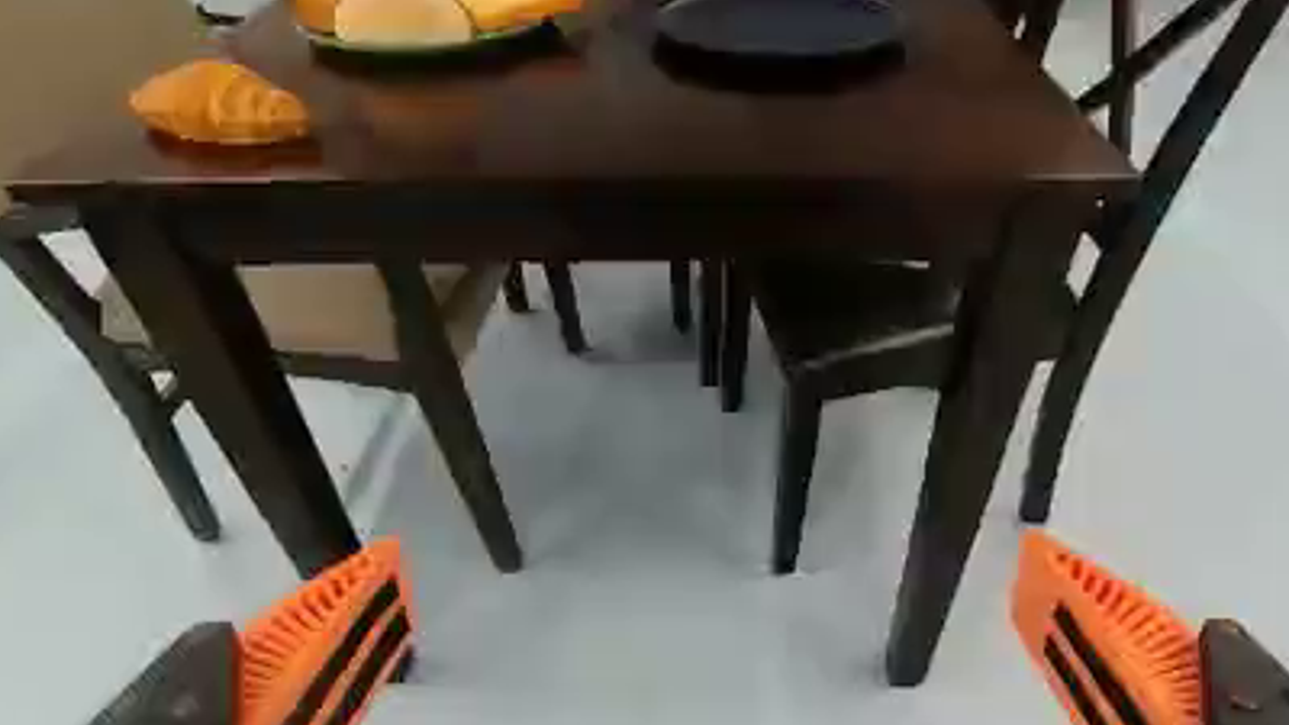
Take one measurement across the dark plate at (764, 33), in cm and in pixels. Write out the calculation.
Physical size ≈ 23.1 cm
Endpoints: (655, 33), (900, 33)
Size in the image = 900 - 655 = 245 px
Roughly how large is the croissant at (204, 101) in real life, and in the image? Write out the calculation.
Physical size ≈ 12.9 cm
Endpoints: (130, 101), (301, 101)
Size in the image = 301 - 130 = 171 px
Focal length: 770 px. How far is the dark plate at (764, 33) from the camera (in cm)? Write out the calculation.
Depth = focal length × physical size / size in the image = 770 × 23.1 / 245 = 72.6 cm
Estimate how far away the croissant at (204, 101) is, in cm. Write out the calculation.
Depth = focal length × physical size / size in the image = 770 × 12.9 / 171 = 58.1 cm
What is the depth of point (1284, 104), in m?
2.516
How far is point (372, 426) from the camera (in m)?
1.375
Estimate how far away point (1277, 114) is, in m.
2.455
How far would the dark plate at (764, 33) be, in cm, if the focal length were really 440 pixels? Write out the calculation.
Depth = focal length × physical size / size in the image = 440 × 23.1 / 245 = 41.5 cm
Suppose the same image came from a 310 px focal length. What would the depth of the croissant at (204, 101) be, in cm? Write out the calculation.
Depth = focal length × physical size / size in the image = 310 × 12.9 / 171 = 23.4 cm
